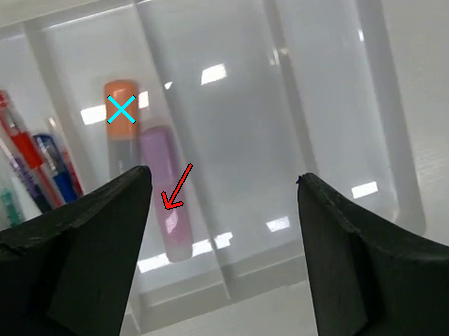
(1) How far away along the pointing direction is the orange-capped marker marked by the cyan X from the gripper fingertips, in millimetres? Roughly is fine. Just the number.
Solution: 119
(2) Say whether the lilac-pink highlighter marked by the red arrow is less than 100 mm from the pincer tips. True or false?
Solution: false
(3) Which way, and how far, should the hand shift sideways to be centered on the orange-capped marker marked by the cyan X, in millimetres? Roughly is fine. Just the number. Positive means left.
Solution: 86
